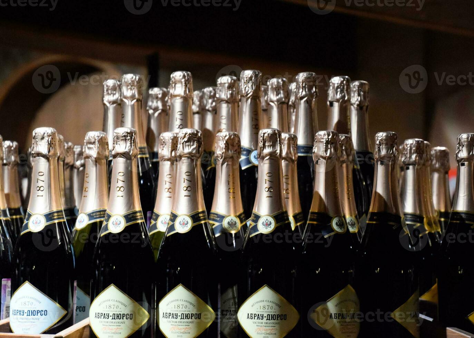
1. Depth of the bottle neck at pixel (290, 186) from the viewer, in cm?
120.8 centimeters.
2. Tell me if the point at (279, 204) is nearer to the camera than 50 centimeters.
No.
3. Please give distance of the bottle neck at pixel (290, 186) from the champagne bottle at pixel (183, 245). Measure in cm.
18.0 centimeters.
